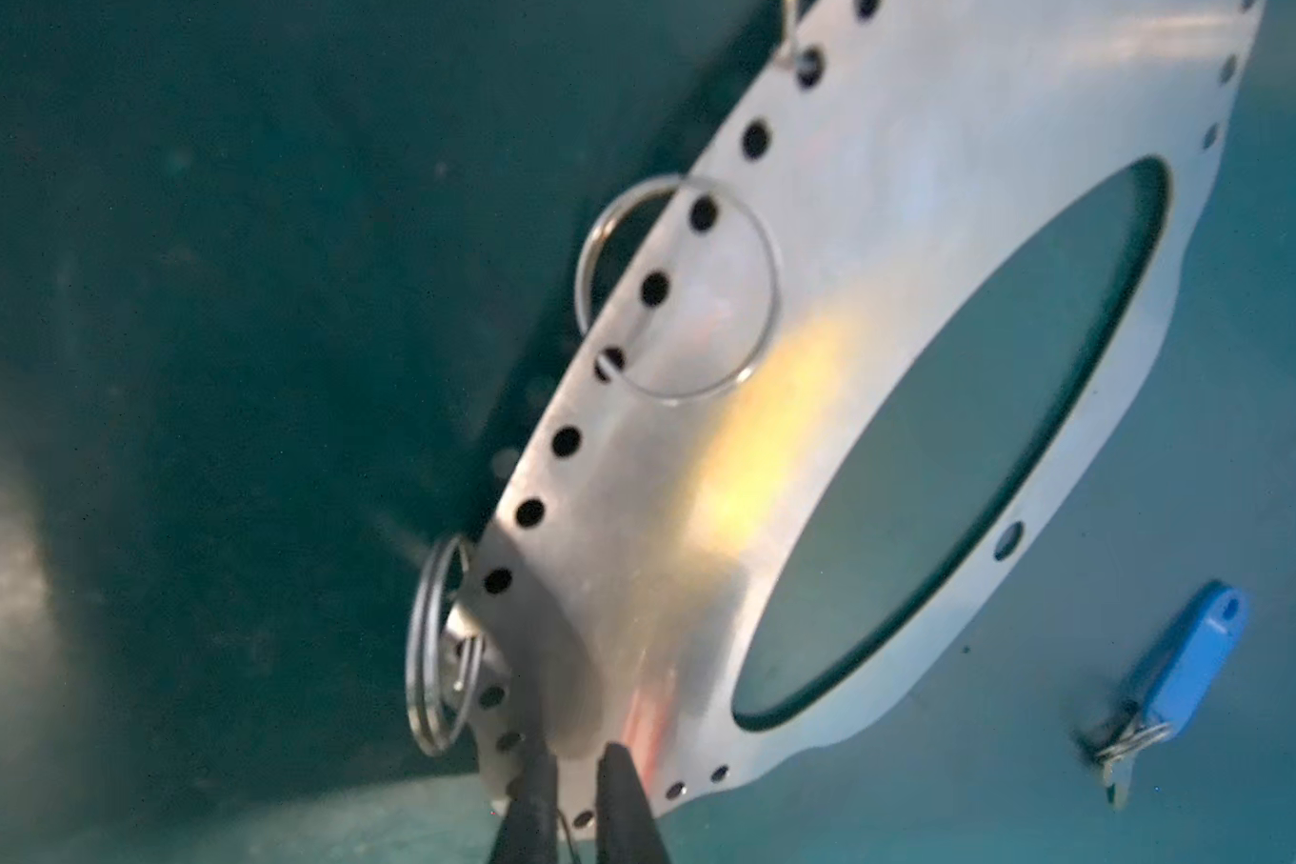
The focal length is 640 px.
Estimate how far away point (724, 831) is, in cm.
13.0
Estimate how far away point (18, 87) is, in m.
0.050
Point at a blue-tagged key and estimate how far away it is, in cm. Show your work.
Pixel: (1218, 611)
Edges: (1108, 793), (1236, 589)
Apparent span = √((1236 - 1108)² + (793 - 589)²) = 241 px
Actual span ≈ 7.6 cm
Distance = focal length · actual span / apparent span = 640 · 7.6 / 241 = 20.2 cm
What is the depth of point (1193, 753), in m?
0.240
